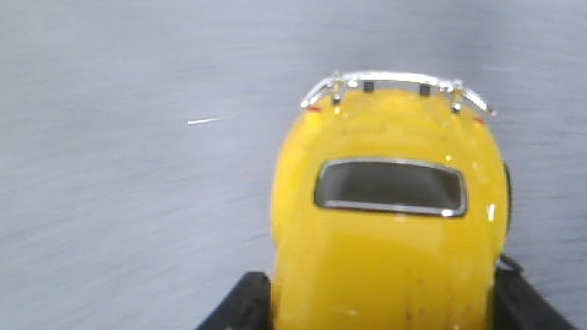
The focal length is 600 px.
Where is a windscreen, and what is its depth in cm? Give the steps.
Pixel: (365, 183)
Edge pixels: (317, 180), (465, 191)
Apparent span = √((465 − 317)² + (191 − 180)²) = 148 px
Real span ≈ 2.9 cm
Depth = focal length × real span / apparent span = 600 × 2.9 / 148 = 11.8 cm
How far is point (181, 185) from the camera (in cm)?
31.9
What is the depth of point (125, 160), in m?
0.332
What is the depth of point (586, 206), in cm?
26.0
